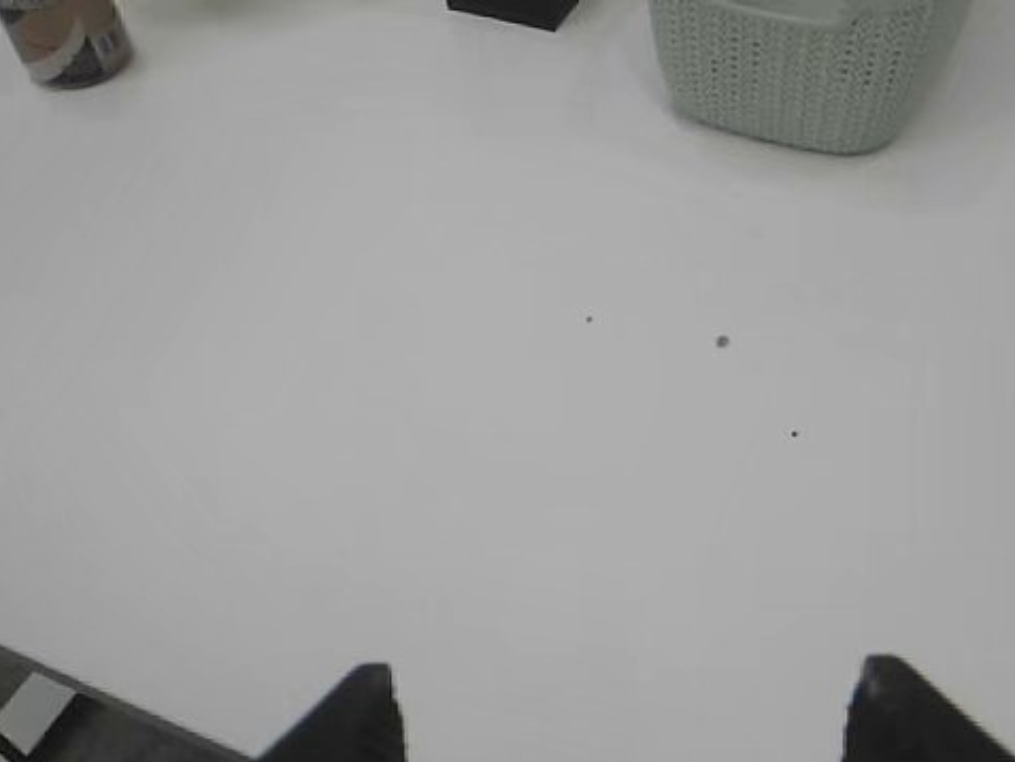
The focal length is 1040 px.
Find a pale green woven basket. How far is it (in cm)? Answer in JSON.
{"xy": [828, 75], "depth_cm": 48.7}
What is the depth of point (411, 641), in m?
0.37
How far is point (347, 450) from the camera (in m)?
0.43
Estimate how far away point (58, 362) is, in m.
0.46
